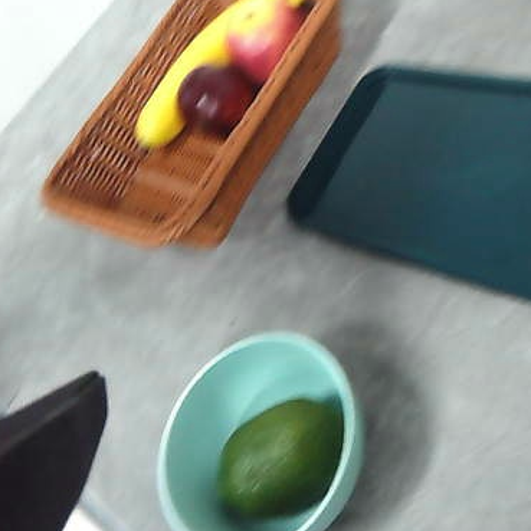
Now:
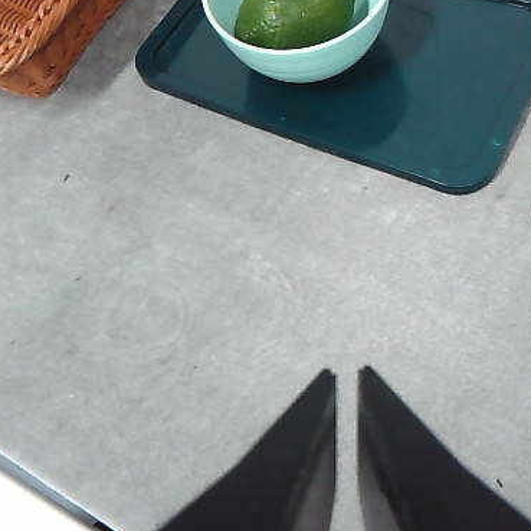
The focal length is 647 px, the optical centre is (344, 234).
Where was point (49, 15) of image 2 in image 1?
[211, 180]
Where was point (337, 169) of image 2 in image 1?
[475, 302]
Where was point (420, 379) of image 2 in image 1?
out of view
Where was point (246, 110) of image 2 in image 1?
[386, 244]
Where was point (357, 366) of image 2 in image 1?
[507, 524]
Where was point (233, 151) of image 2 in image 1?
[375, 289]
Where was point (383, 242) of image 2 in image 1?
[527, 382]
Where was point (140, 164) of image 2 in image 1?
[293, 307]
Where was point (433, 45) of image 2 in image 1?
out of view
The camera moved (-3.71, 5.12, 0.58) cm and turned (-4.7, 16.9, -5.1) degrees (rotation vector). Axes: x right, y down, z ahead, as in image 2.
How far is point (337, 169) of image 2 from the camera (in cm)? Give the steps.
Match in image 1: (475, 302)
Lens distortion: small
Without the rotation = (475, 302) rotated by (4.7, -16.9, 5.1) degrees = (278, 250)
Disparity in y = 250 - 169 = 81 px
Pixels from centre = 250 - 234 = 16 px
Depth = (focal length * move down - pixels from centre * move ahead) / disparity = (647 * 5.12 - 16 * 0.58) / 81 = (3312.64 - 9.28) / 81 = 3303.36 / 81 = 40.8 cm
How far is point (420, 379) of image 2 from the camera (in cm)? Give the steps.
Match in image 1: out of view, so can't triangulate
Depth ~ 33.6 cm
